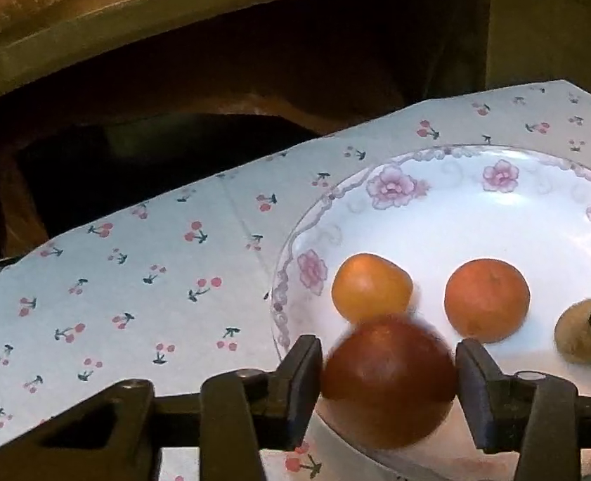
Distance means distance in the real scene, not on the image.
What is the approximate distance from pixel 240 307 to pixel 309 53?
0.766ft

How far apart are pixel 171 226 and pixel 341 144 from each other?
0.393 ft

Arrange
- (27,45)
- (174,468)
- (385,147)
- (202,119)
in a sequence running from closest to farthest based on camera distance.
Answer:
(174,468) → (27,45) → (385,147) → (202,119)

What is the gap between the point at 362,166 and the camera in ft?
1.038

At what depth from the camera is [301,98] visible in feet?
1.206

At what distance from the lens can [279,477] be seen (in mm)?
189

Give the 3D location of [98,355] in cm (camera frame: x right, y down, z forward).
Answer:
(-10.1, 5.7, 24.8)

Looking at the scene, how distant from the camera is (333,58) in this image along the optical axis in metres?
0.412

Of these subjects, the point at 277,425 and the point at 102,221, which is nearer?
the point at 277,425

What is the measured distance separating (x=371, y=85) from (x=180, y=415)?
0.369m

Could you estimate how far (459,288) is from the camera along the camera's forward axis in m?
0.203

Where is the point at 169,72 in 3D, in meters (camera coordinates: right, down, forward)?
(-0.095, -0.121, 0.362)

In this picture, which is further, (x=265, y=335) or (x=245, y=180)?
(x=245, y=180)

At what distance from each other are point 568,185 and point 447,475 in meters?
0.163

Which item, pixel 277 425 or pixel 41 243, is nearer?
pixel 277 425

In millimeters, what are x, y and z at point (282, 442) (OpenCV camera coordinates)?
(-4, 42, 105)

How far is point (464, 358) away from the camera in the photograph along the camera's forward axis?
12.7 centimetres

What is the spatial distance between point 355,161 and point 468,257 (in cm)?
10.6

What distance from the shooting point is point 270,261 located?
0.275 meters

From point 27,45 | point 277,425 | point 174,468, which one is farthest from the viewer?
point 27,45

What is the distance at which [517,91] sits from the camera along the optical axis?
1.154 feet

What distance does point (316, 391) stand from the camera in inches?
5.30

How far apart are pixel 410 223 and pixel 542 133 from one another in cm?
13.4
